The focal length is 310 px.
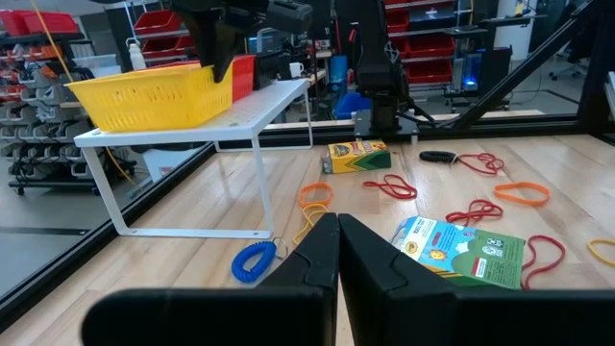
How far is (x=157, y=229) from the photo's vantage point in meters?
0.41

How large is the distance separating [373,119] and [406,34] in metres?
3.32

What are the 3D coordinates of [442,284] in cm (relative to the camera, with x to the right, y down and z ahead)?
(2.6, 2.1, 6.0)

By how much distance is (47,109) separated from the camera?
2210mm

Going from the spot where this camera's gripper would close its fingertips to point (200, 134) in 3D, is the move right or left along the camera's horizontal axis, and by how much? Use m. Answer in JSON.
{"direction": "left", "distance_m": 0.123}

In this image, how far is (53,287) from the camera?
325mm

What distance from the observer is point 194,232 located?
0.40m

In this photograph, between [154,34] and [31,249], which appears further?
[154,34]

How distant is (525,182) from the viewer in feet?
1.40

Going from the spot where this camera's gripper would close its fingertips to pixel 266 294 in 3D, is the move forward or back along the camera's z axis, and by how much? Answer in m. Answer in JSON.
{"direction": "back", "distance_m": 0.074}

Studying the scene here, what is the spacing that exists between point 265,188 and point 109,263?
202mm

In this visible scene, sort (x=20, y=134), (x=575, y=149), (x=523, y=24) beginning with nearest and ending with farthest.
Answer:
(x=575, y=149) → (x=20, y=134) → (x=523, y=24)

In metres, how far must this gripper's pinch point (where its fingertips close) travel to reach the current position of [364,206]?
0.31

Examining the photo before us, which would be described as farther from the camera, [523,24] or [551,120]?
[523,24]

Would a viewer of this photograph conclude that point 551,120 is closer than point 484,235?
No

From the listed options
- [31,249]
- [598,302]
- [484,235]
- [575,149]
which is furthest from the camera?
[31,249]

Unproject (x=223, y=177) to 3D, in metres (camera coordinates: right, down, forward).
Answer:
(-0.152, 0.003, 0.549)

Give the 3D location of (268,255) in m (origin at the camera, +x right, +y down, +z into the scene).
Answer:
(-0.043, 0.083, 0.325)

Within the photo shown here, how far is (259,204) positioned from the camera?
0.45 m

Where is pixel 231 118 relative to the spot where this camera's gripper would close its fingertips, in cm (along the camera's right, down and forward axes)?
(-10.0, -8.4, 24.5)

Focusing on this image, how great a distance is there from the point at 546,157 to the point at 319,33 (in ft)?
11.20

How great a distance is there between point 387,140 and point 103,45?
17.026 feet

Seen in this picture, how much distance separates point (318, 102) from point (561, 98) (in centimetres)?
270.7

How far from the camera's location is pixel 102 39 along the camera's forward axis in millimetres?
4380

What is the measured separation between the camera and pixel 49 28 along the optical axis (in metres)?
2.04

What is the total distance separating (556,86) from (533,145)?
381.8 centimetres

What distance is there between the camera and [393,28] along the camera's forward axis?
348.8 centimetres
